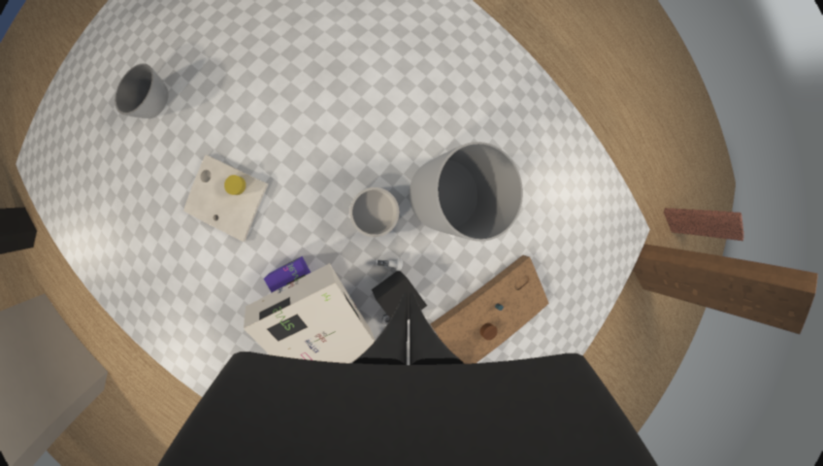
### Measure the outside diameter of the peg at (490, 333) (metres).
0.023 metres

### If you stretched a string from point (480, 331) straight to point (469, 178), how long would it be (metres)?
0.215 metres

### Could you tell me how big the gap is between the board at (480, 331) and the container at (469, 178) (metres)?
0.093 metres

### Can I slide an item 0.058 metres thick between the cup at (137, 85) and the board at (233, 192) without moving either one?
Yes

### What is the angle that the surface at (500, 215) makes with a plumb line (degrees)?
0°

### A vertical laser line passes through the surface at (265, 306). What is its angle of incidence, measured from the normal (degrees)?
68°

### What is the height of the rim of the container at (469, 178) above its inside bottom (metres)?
0.100 metres

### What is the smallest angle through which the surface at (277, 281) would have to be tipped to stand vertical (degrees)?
90°

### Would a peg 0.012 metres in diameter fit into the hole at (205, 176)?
Yes

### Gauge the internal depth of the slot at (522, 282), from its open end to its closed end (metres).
0.004 metres

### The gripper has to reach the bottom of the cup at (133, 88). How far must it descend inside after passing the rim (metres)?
0.052 metres

